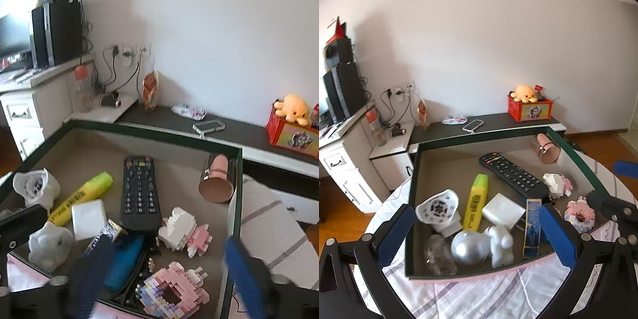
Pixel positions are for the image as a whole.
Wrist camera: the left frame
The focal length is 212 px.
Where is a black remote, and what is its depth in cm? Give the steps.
Pixel: (139, 194)
Edges: (122, 193), (157, 195)
Size in the image = sqrt((157 - 122)^2 + (195 - 193)^2) = 35 px
Actual size ≈ 4.3 cm
Depth = focal length * actual size / size in the image = 212 * 4.3 / 35 = 26.0 cm
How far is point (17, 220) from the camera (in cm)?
10.4
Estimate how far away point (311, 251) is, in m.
0.220
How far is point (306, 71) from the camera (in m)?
0.835
